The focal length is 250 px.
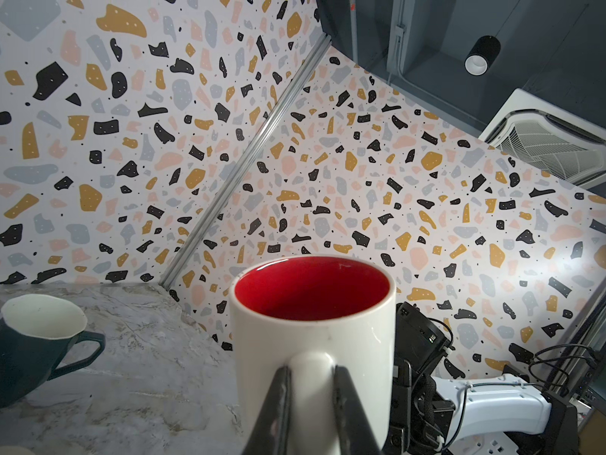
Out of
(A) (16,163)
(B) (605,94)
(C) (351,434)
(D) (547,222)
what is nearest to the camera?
(C) (351,434)

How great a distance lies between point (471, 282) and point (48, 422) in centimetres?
89.7

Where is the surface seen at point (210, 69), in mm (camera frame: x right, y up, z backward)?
(-217, 348, -635)

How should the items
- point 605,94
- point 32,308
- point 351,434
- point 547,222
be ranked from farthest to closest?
point 605,94 → point 547,222 → point 32,308 → point 351,434

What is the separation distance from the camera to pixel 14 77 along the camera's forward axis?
0.396 meters

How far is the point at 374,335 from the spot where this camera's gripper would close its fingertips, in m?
0.030

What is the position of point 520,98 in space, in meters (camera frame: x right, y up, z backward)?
(1.646, 0.908, -1.880)

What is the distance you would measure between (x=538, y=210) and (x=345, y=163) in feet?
1.872

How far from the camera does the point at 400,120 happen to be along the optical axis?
83.7cm

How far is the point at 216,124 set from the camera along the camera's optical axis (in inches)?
28.65

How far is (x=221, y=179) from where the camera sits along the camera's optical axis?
2.811 ft

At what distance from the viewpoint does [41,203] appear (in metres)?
0.497

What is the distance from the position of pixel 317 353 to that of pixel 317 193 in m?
0.766

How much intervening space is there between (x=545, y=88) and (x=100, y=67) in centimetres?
268.4

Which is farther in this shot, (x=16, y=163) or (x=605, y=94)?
(x=605, y=94)

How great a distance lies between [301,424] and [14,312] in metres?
0.462

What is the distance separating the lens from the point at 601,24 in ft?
6.117

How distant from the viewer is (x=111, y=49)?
468mm

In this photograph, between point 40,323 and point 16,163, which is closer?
point 40,323

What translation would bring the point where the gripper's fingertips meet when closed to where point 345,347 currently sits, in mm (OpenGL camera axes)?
(12, 12, -3)

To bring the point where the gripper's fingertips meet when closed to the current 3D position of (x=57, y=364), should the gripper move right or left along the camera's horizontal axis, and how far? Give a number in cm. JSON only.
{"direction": "left", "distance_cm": 32.9}

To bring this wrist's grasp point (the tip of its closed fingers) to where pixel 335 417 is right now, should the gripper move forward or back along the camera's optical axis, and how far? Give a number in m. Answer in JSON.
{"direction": "back", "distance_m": 0.024}

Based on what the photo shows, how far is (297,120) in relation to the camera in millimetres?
894

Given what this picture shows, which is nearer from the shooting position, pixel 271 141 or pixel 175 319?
pixel 175 319

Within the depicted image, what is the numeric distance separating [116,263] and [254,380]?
751 millimetres

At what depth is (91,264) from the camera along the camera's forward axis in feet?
2.097

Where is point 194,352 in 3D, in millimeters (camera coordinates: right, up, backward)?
(-268, -292, -637)
